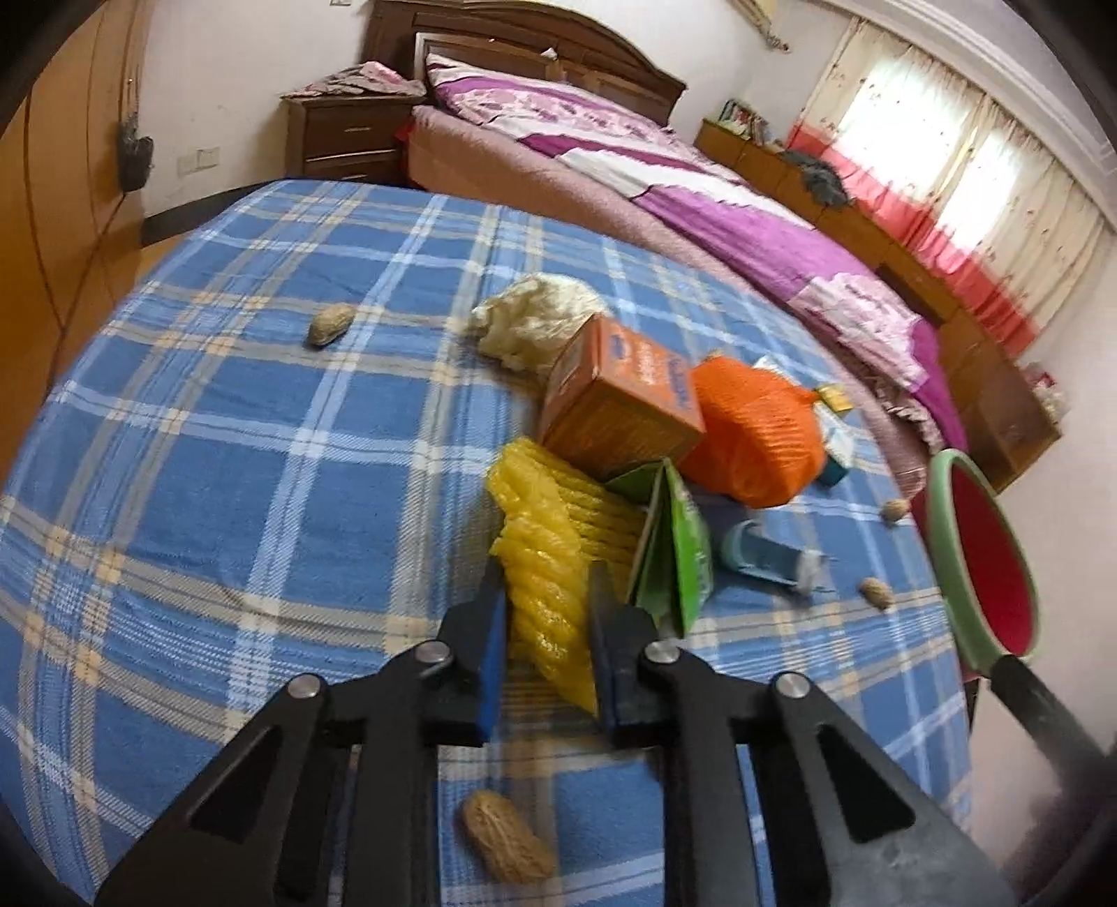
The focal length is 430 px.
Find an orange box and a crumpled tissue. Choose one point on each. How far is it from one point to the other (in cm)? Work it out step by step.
Orange box: pixel (621, 398), depth ~ 14.0 cm
Crumpled tissue: pixel (537, 315), depth ~ 17.9 cm
Offset in the image plane ~ 5.2 cm
Depth offset = 17.9 - 14.0 = 3.9 cm
Distance = sqrt(offset in the image plane**2 + depth offset**2) = sqrt(5.2**2 + 3.9**2) = 6.5 cm
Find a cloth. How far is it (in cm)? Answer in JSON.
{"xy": [349, 453], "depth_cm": 14.6}
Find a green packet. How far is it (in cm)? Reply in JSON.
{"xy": [670, 551], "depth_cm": 12.3}
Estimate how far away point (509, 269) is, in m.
0.260
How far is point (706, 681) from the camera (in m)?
0.068
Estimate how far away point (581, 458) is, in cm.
16.0
